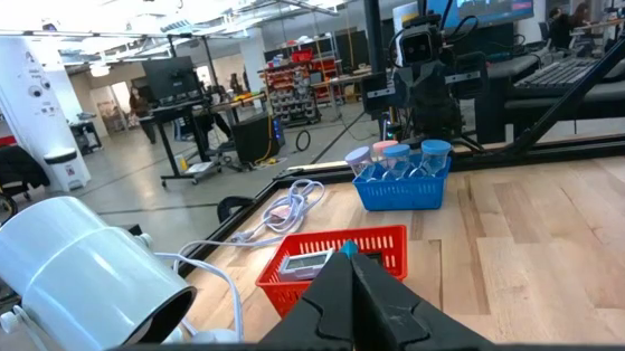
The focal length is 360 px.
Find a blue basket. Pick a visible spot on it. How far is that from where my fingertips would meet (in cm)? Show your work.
Where the fingertips would meet: at (353, 268), depth ~ 11.0 cm
Blue basket: at (414, 193), depth ~ 58.4 cm
Forward = object depth - fingertip depth = 58.4 - 11.0 = 47.4 cm
Right of the fingertips ~ 14.2 cm
Down from the fingertips ~ -3.6 cm
Distance = sqrt(forward**2 + right**2 + down**2) = sqrt(47.4**2 + 14.2**2 + (-3.6)**2) = 49.6 cm
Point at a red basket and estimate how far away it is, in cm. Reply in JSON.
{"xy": [381, 239], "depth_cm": 43.4}
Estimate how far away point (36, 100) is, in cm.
431.7
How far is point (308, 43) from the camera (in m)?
4.921
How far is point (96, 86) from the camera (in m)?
5.099
